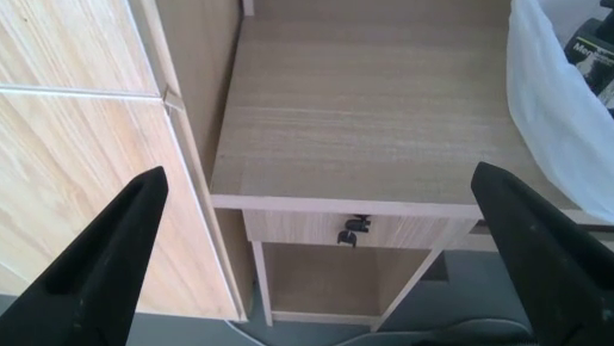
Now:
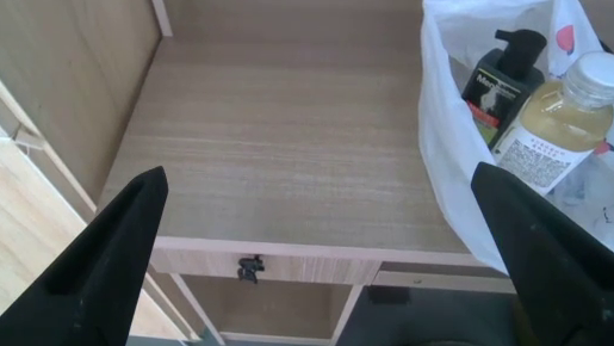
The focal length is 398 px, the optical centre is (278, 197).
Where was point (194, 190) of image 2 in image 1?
[304, 155]
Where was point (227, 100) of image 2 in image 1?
[318, 74]
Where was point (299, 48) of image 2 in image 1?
[378, 26]
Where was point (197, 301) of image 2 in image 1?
[266, 275]
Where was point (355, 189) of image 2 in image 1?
[455, 153]
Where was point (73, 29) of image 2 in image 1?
[199, 0]
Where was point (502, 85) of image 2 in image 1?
[602, 52]
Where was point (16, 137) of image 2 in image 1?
[165, 98]
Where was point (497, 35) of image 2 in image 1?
[602, 3]
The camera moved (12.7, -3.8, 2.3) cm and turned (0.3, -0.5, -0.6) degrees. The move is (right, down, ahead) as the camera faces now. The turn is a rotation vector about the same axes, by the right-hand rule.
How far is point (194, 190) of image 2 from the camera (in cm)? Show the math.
Same point in image 1: (304, 155)
Lens distortion: small
With the camera's turn undone = (304, 155) rotated by (-0.3, 0.5, 0.6) degrees = (308, 157)
Disparity in x = 308 - 194 = 114 px
Pixels from centre = 308 - 278 = 30 px
Depth = (focal length * move right - pixels from centre * move ahead) / disparity = (398 * 12.7 - 30 * 2.3) / 114 = (5054.6 - 69) / 114 = 4985.6 / 114 = 43.7 cm
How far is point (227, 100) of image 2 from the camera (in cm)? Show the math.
Same point in image 1: (318, 74)
Lens distortion: small
With the camera's turn undone = (318, 74) rotated by (-0.3, 0.5, 0.6) degrees = (323, 77)
Disparity in x = 323 - 227 = 96 px
Pixels from centre = 323 - 278 = 45 px
Depth = (focal length * move right - pixels from centre * move ahead) / disparity = (398 * 12.7 - 45 * 2.3) / 96 = (5054.6 - 103.5) / 96 = 4951.1 / 96 = 51.6 cm
